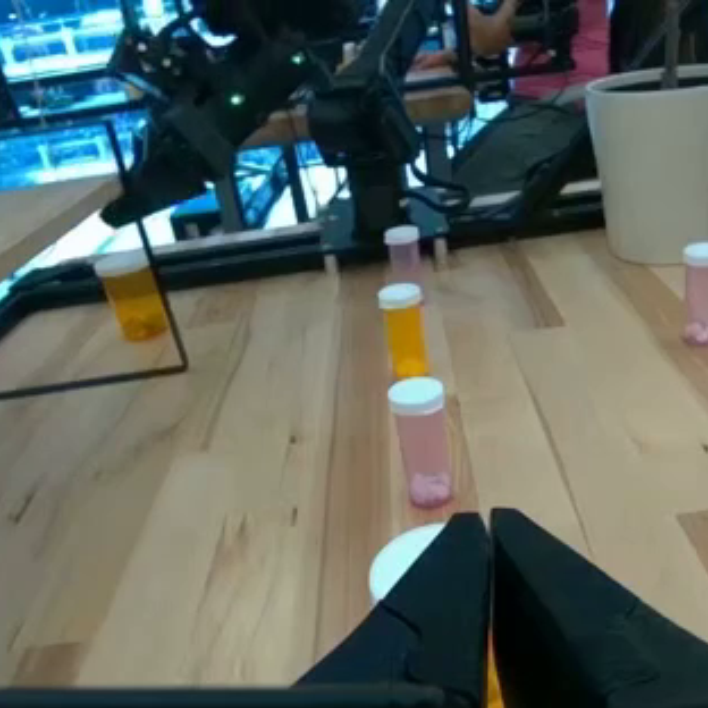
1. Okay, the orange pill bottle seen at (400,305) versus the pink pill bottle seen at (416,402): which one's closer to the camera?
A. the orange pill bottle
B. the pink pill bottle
B.
